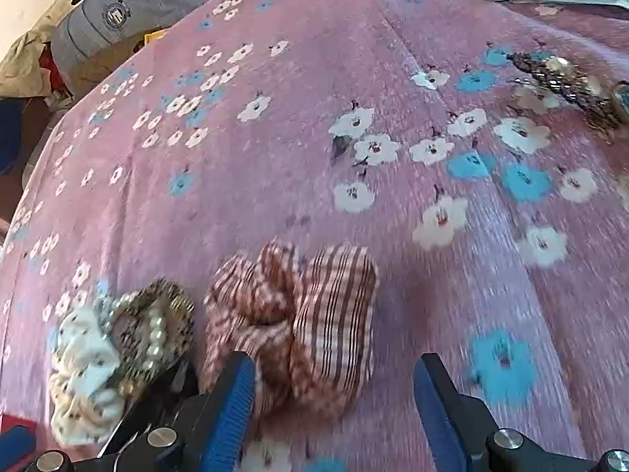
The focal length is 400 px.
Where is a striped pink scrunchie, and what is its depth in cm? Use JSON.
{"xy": [298, 315], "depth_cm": 14.5}
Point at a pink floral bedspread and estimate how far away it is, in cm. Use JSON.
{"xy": [534, 251], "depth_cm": 14.3}
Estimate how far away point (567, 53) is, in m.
0.168
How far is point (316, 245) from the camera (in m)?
0.192
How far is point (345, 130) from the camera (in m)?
0.217
